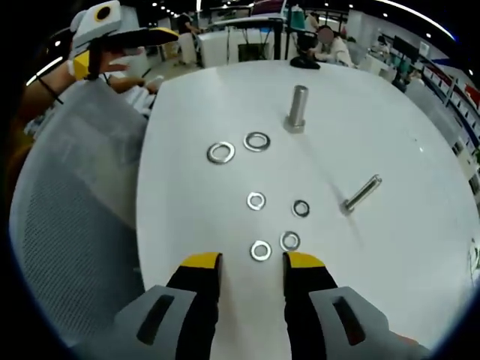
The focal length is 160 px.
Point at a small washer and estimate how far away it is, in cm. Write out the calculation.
Location: (260, 258)
Edges: (250, 250), (271, 250)
Size in the image = 271 - 250 = 21 px
True size ≈ 1.8 cm
Depth = focal length * true size / size in the image = 160 * 1.8 / 21 = 13.7 cm
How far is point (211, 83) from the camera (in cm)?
31.7
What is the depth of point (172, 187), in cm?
16.9
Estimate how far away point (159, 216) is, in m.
0.15
